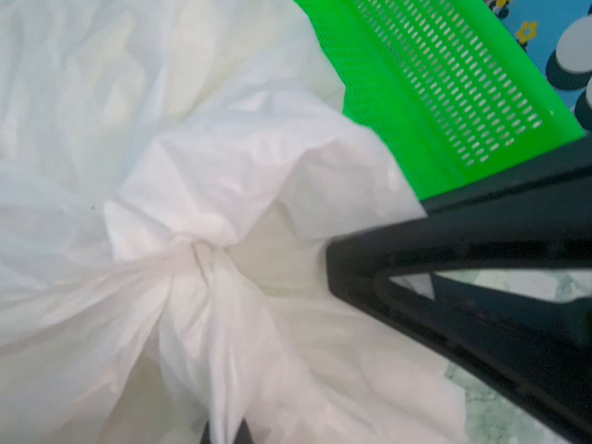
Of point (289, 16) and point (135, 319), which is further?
point (289, 16)

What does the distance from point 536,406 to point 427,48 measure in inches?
15.99

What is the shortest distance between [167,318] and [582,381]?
90 mm

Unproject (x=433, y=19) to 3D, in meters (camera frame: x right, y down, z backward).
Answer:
(0.135, -0.194, -0.426)

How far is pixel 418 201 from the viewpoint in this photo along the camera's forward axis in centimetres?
9.8

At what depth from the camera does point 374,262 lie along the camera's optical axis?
10.1 cm

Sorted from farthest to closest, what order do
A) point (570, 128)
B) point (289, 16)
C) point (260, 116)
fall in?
1. point (570, 128)
2. point (289, 16)
3. point (260, 116)

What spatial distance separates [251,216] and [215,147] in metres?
0.019

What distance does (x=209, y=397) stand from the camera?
0.278 ft

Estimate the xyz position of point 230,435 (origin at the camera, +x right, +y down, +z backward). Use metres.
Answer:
(-0.014, 0.042, -0.080)

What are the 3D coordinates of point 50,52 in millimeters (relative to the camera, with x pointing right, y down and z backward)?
(-66, -43, -92)

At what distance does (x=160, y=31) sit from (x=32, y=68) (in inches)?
1.40

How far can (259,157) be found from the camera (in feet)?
0.269

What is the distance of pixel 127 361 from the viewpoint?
0.088 metres

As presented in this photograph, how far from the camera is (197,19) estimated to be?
108mm

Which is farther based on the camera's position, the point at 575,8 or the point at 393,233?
the point at 575,8

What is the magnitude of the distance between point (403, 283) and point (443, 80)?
380 mm

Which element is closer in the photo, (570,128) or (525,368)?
(525,368)

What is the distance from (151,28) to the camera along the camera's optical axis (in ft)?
0.323

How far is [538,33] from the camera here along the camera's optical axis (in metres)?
0.729

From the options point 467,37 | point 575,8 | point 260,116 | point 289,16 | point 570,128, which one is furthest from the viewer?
point 575,8

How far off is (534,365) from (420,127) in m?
0.374

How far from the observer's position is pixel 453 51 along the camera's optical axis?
0.420 metres
